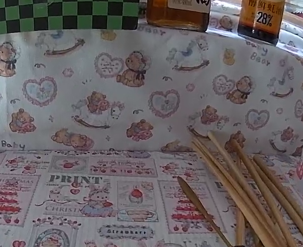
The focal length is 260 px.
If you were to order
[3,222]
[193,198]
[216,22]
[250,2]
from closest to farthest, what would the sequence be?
[3,222]
[193,198]
[250,2]
[216,22]

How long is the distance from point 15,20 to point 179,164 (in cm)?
23.3

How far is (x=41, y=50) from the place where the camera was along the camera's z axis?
0.783 feet

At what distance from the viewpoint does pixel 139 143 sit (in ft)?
1.018

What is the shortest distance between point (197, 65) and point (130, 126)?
102 millimetres

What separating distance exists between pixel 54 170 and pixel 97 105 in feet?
0.274

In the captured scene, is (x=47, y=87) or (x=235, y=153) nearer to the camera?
(x=47, y=87)

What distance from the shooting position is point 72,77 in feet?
0.844

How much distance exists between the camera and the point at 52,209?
21.0 cm

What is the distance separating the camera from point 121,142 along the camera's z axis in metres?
0.305

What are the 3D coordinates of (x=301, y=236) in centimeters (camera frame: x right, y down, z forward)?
(15.7, 10.3, 21.6)

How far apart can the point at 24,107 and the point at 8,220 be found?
0.404 ft

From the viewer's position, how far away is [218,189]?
27.0 cm

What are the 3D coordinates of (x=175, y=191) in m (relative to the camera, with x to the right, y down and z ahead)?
(0.025, 0.068, 0.256)

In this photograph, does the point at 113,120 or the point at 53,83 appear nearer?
the point at 53,83

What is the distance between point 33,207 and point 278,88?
1.024 ft

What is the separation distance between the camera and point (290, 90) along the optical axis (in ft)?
1.039

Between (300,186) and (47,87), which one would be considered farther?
(300,186)

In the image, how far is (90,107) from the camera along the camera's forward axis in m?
0.274

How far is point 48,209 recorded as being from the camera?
20.9 cm

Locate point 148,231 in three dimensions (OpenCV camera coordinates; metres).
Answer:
(-0.002, 0.088, 0.204)

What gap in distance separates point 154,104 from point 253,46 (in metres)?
0.138

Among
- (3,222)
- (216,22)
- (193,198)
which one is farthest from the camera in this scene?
(216,22)
